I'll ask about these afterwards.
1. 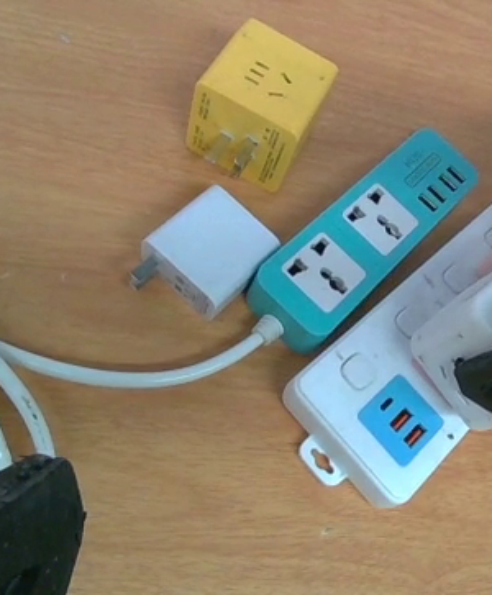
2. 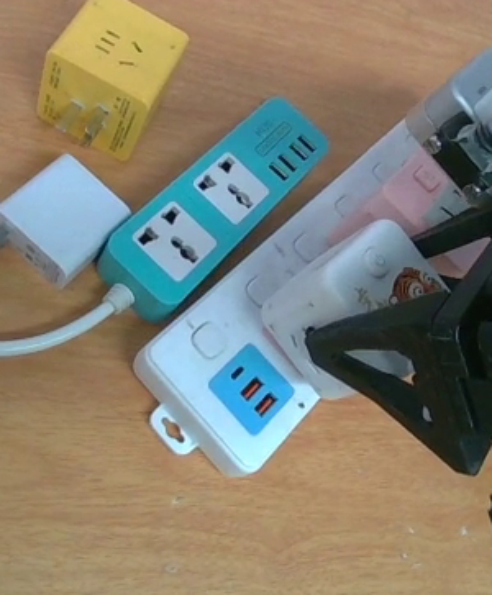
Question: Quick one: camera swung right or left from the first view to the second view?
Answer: right

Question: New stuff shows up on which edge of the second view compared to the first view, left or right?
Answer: right

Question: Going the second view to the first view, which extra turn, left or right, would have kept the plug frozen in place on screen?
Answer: right

